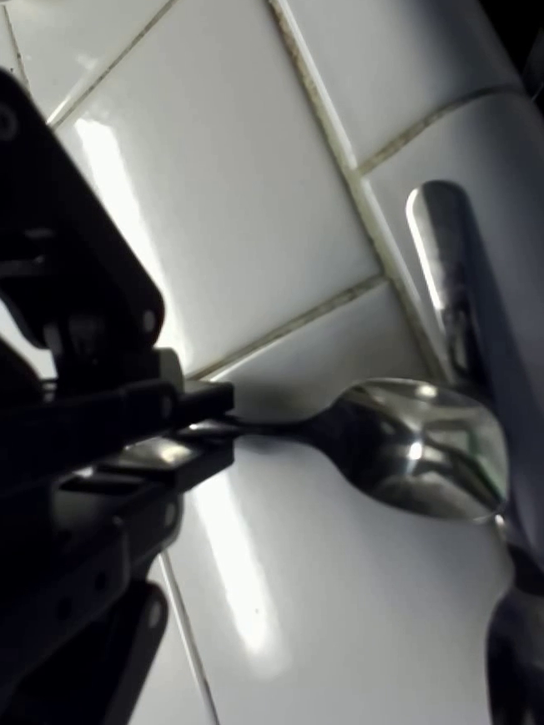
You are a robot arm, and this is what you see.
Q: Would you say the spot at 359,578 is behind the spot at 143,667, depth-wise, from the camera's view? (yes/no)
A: Yes
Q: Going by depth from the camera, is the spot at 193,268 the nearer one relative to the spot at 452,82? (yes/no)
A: No
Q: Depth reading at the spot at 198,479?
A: I'd say 14.5 cm.
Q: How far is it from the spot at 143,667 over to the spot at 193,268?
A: It comes to 11.0 cm.
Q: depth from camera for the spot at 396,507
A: 14.1 cm or so.
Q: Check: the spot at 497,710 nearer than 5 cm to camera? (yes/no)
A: No
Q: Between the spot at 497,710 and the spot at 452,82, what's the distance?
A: Roughly 13.5 cm.
